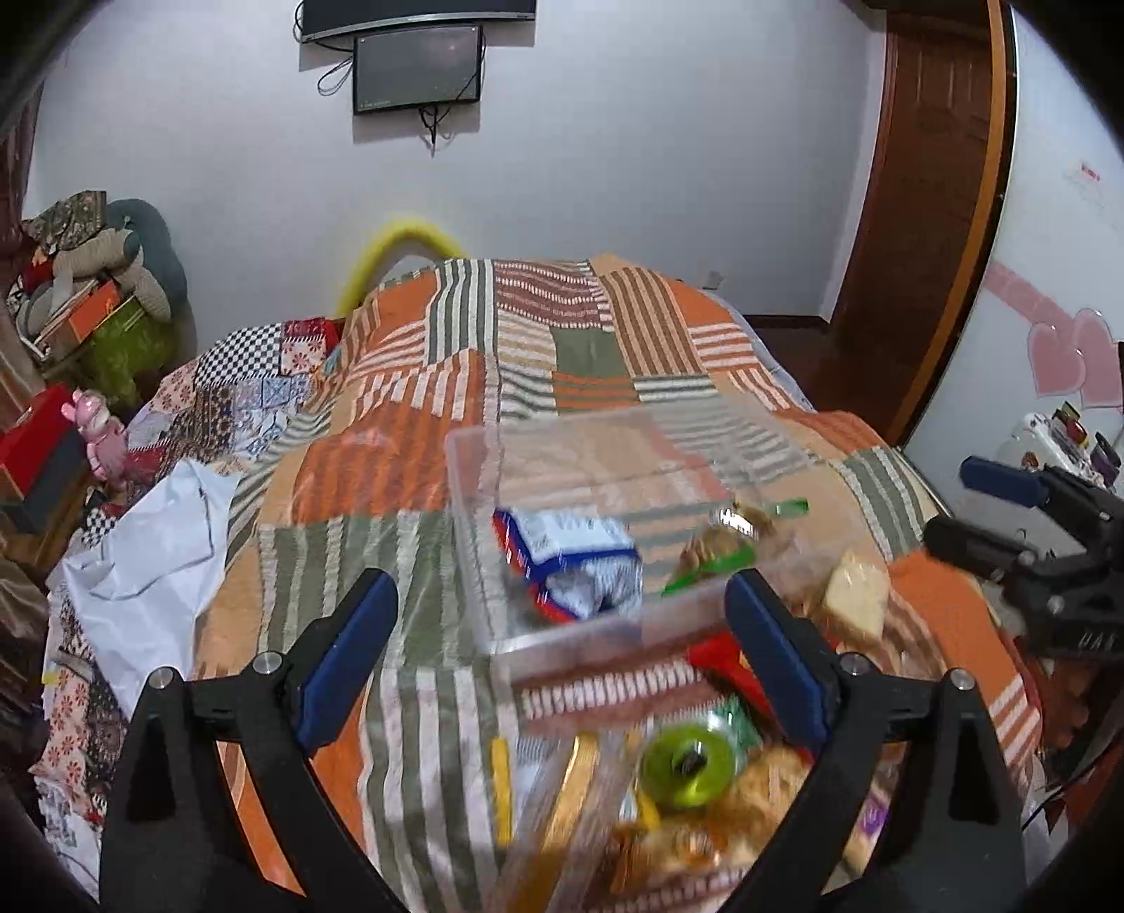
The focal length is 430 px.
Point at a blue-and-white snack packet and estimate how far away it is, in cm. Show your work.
Pixel: (570, 555)
Opposite edges: (513, 565), (642, 567)
Size in pixels = √((642 − 513)² + (567 − 565)²) = 129 px
Physical size ≈ 7.8 cm
Distance from the camera = focal length × physical size ÷ size in pixels = 430 × 7.8 ÷ 129 = 26.0 cm
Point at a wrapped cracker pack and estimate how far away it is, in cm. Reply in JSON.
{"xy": [858, 598], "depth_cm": 24.3}
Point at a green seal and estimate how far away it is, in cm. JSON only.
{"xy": [731, 541], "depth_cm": 26.6}
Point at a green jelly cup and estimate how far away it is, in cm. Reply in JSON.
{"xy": [685, 766], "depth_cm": 15.4}
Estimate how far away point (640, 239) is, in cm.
156.5
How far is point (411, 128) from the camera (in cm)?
102.8
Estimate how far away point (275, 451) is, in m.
0.429
